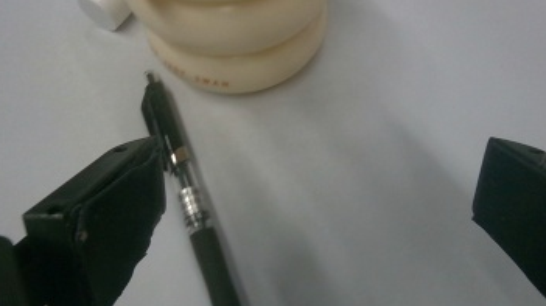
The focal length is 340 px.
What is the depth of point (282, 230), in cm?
15.9
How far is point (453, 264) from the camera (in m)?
0.153
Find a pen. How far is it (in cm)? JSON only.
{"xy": [189, 204], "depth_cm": 16.2}
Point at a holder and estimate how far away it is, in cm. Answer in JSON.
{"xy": [243, 24], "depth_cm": 13.7}
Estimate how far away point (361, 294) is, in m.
0.147
